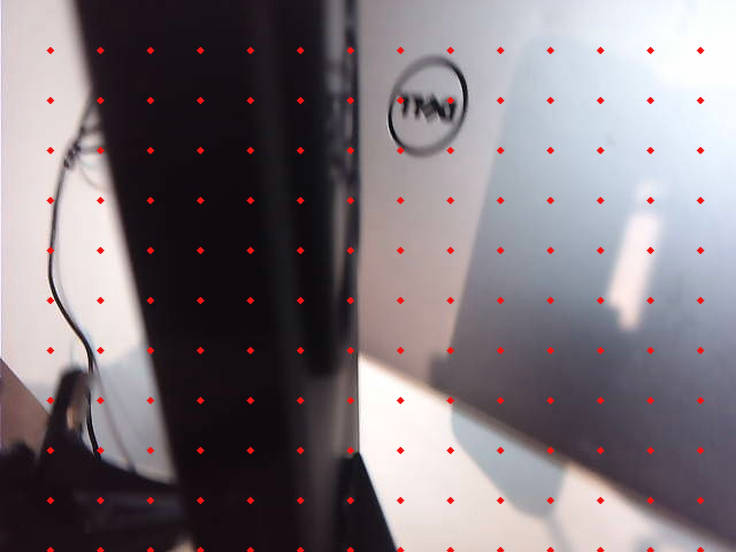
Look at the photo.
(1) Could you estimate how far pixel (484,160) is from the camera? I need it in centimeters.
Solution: 21.2 centimetres
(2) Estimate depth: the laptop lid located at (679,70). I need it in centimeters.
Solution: 17.1 centimetres
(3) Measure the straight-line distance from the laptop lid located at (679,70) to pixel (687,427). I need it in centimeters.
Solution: 11.5 centimetres
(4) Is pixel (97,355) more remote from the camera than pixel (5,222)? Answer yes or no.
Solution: no
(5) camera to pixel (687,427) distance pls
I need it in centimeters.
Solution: 16.6 centimetres
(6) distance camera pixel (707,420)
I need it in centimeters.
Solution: 16.2 centimetres
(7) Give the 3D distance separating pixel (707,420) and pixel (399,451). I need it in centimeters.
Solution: 13.5 centimetres
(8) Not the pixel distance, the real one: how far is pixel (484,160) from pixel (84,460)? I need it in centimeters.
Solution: 22.6 centimetres
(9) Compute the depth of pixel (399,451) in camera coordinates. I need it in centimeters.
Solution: 25.3 centimetres
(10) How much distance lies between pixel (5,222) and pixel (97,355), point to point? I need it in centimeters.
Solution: 26.0 centimetres
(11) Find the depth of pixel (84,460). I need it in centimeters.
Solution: 24.5 centimetres
